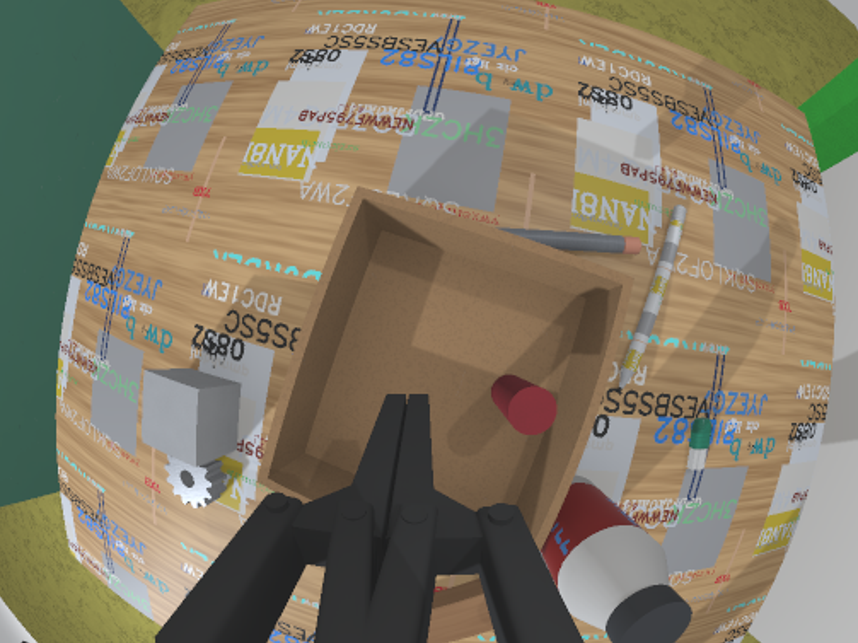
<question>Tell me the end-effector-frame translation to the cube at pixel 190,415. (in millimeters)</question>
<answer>Roughly 129mm to the left, 43mm down and 47mm forward.</answer>
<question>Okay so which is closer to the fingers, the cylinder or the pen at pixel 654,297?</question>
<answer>Closest is the cylinder.</answer>
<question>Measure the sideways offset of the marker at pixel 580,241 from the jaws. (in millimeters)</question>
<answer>Looks like 94mm to the right.</answer>
